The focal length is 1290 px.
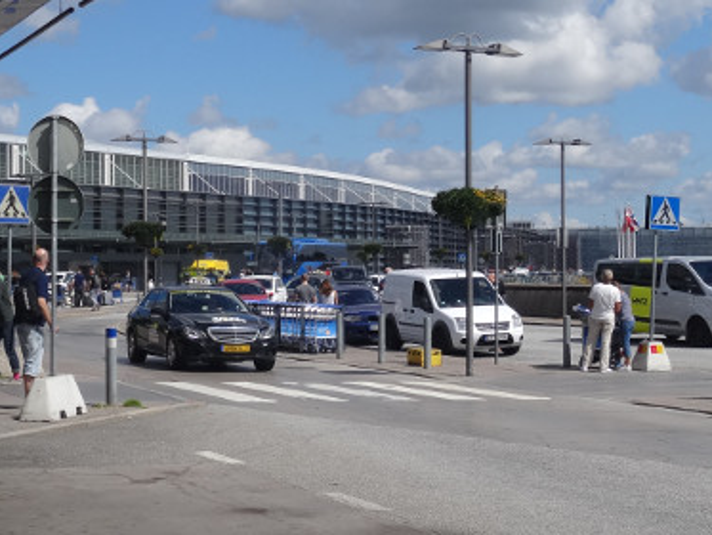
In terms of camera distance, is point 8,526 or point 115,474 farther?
point 115,474

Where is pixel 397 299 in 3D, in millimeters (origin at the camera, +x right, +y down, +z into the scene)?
(921, 695, 28633)

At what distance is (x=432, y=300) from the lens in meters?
27.3

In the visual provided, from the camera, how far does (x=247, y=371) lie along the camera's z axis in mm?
22584

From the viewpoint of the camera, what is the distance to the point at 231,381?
2048 cm

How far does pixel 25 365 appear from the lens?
1548 centimetres

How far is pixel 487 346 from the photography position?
26403 millimetres

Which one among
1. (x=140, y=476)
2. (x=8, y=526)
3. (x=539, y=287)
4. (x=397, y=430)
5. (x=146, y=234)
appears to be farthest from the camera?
(x=146, y=234)

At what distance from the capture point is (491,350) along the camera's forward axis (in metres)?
27.1

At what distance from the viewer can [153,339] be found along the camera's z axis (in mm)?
23124

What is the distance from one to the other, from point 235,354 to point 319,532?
13.7m

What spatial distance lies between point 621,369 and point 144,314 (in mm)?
8605

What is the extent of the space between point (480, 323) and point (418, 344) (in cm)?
274

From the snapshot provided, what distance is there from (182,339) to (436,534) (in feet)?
46.3

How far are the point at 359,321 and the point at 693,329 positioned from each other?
762 centimetres

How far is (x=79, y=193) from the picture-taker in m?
14.4

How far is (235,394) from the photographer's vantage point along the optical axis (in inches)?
716

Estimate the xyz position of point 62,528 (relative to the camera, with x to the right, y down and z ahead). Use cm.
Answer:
(-185, 164, 805)

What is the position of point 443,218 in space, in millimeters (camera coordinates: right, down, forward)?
(1602, -890, 23821)

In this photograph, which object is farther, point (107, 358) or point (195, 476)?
point (107, 358)

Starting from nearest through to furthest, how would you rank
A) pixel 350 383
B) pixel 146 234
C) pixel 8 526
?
1. pixel 8 526
2. pixel 350 383
3. pixel 146 234

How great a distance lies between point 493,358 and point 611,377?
528cm

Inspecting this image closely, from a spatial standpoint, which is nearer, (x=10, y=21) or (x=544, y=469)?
(x=544, y=469)
